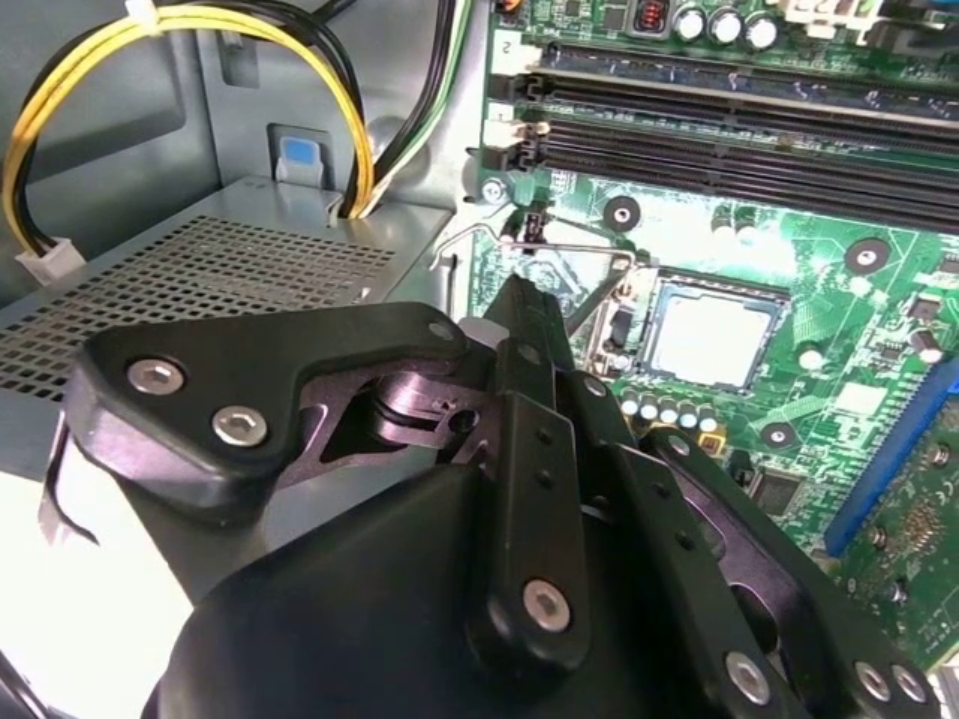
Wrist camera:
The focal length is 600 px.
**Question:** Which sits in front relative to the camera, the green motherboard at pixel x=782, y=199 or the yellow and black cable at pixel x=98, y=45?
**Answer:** the yellow and black cable

